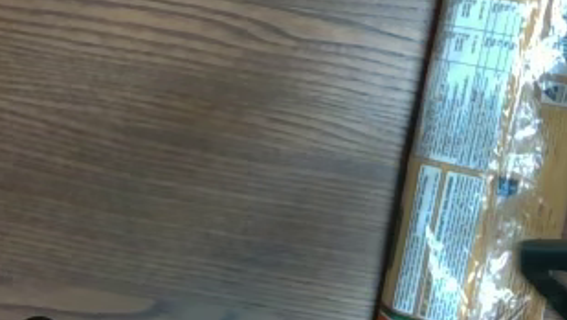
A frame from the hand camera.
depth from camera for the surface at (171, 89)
32.1cm

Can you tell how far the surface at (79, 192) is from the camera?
33.3cm

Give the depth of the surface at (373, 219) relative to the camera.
32.0cm

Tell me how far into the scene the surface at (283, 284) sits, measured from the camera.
32.9cm

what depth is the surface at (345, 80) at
31.1cm

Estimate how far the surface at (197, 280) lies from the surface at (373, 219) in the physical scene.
10.1cm

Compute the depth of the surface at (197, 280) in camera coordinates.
33.3cm

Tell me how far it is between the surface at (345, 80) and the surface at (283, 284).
11.5cm

